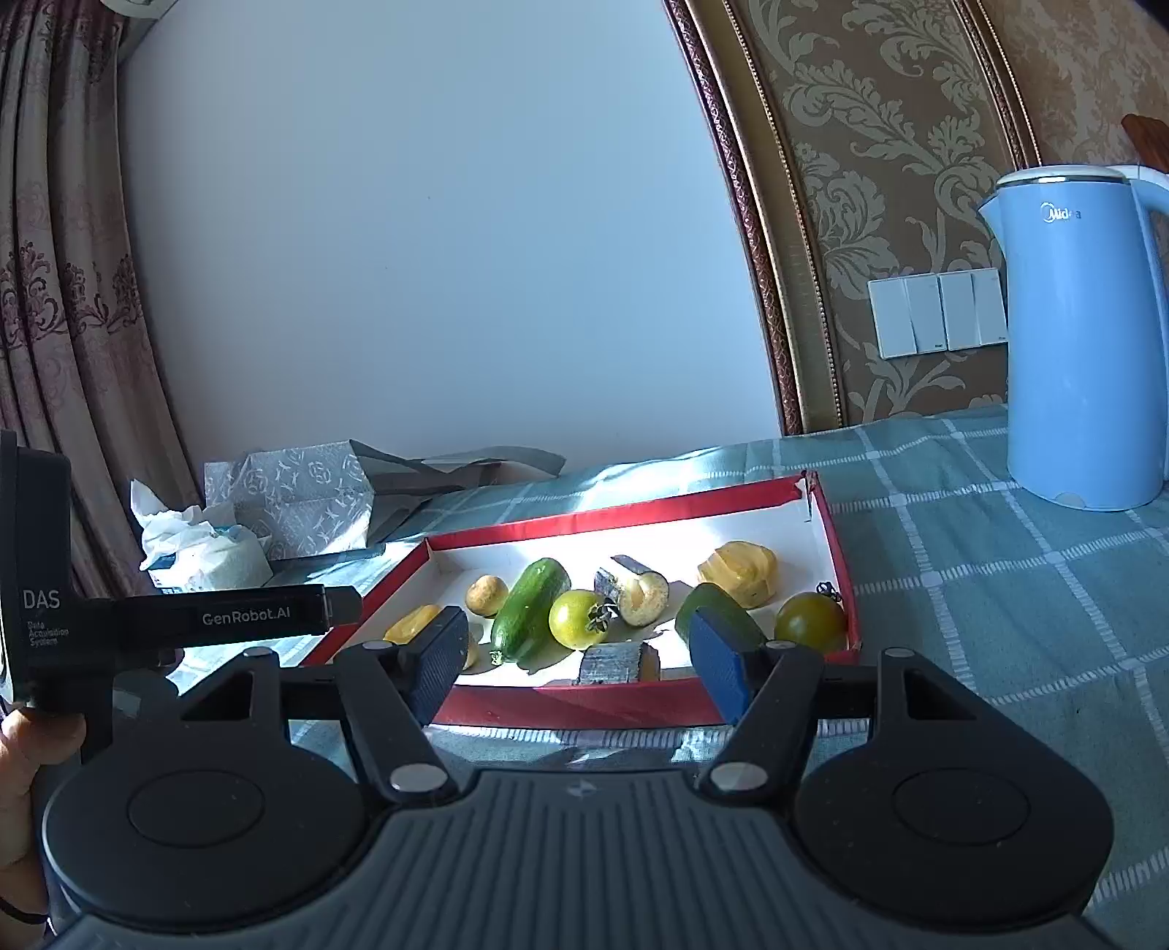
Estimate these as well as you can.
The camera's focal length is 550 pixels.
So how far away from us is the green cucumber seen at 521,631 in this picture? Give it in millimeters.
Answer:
roughly 305 mm
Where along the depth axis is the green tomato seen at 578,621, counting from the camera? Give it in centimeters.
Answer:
roughly 29.2 cm
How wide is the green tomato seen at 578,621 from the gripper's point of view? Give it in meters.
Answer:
roughly 0.033 m
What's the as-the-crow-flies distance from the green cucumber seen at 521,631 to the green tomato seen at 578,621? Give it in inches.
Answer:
roughly 1.4 in
